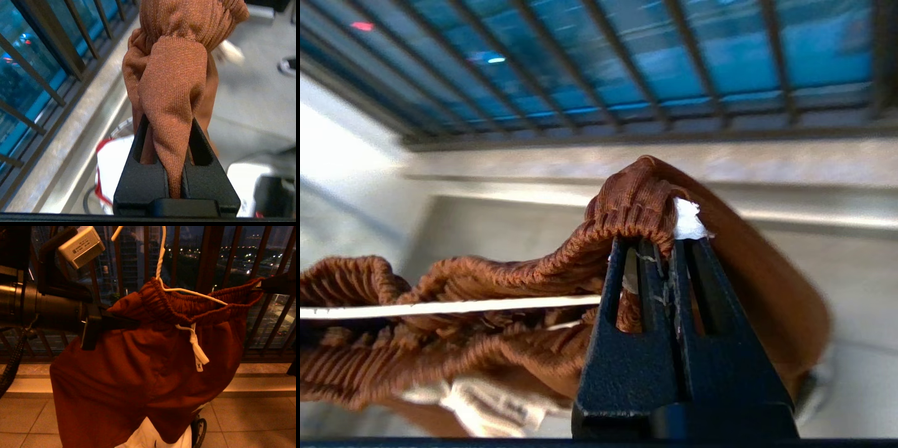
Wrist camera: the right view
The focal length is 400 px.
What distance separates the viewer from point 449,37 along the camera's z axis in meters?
0.896

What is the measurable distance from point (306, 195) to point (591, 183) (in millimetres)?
657

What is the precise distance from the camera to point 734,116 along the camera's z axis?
73.3cm

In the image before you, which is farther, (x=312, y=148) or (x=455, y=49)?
(x=312, y=148)

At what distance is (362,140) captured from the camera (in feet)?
4.985

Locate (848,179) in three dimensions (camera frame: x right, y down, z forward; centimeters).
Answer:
(44.7, -8.0, 68.8)

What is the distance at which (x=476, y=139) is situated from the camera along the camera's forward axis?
134.2cm

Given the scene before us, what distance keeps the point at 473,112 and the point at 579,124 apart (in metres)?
0.359

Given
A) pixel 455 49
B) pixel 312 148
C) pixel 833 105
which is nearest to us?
pixel 833 105

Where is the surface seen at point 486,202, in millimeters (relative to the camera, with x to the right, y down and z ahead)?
(-459, -91, 1684)

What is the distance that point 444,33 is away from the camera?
2.911ft

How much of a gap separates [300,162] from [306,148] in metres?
0.052

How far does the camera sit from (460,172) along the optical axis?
1433mm

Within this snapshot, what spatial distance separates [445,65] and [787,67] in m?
0.796

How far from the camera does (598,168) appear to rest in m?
1.043

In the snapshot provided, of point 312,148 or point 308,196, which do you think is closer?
point 308,196

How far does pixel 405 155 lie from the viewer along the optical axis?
5.391 feet

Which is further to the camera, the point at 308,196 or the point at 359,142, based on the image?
the point at 359,142

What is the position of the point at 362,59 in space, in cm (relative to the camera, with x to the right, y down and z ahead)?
(-64.1, -44.9, 112.4)

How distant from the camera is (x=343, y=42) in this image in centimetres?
108.4

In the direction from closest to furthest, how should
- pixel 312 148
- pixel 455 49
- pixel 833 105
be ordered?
pixel 833 105 → pixel 455 49 → pixel 312 148

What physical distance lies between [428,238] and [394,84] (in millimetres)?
751

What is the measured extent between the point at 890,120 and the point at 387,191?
1.631m
